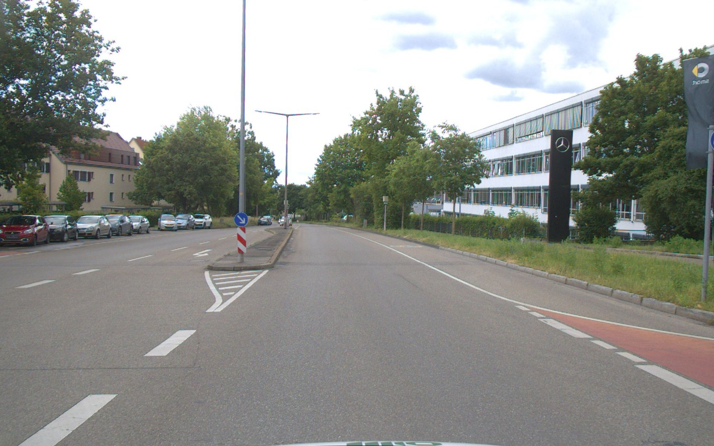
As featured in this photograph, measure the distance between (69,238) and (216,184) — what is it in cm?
4036

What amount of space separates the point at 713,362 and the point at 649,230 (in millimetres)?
26134

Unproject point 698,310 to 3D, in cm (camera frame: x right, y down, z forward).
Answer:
(525, 135, 938)

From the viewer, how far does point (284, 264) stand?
62.3ft

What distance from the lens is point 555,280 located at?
48.3ft

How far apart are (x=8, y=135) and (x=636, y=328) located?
2966 cm

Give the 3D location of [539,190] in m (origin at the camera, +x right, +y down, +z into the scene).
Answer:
(19.37, -2.98, 65.93)

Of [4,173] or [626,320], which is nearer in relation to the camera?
[626,320]

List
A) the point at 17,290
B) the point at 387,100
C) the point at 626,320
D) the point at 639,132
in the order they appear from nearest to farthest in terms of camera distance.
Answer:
the point at 626,320, the point at 17,290, the point at 639,132, the point at 387,100

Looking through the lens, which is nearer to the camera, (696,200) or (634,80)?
(696,200)

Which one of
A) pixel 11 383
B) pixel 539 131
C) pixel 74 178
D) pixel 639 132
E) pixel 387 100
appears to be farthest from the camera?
pixel 74 178

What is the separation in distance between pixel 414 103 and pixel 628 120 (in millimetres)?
23112

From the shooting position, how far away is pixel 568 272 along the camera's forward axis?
1467 centimetres

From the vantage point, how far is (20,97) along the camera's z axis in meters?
30.6

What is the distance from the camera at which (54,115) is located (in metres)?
30.3

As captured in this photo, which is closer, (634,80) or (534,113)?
(634,80)

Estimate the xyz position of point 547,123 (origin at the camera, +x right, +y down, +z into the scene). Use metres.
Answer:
(19.50, -9.70, 63.41)

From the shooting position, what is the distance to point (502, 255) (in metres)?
20.4

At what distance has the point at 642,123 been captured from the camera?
33.0 metres

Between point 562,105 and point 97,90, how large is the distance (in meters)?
44.5

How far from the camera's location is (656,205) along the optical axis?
28.0m

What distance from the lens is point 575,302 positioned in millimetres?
11137

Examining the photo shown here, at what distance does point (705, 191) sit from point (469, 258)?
12.6 m
